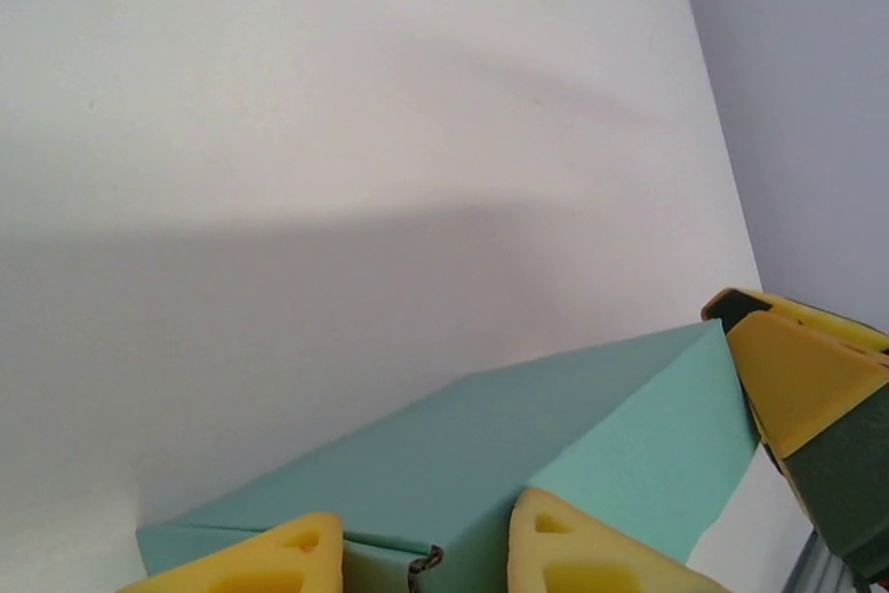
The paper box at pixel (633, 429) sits 5.2 centimeters from the gripper's fingertips.
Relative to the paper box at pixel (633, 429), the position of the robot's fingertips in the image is lower.
